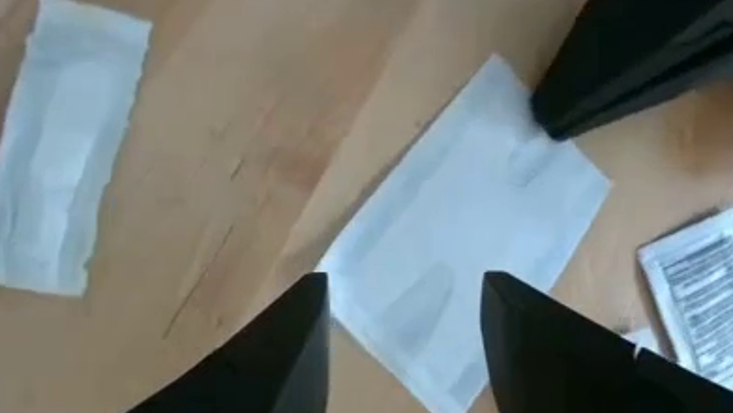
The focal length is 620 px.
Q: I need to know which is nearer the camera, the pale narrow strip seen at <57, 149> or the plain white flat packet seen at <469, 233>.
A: the pale narrow strip
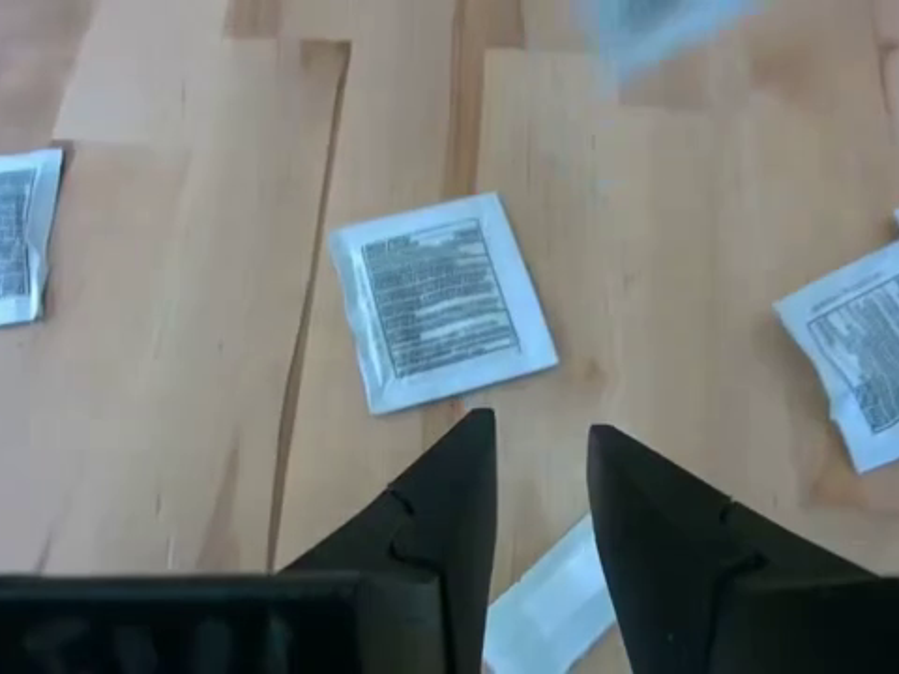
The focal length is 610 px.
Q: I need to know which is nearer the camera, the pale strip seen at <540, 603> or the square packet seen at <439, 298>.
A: the pale strip
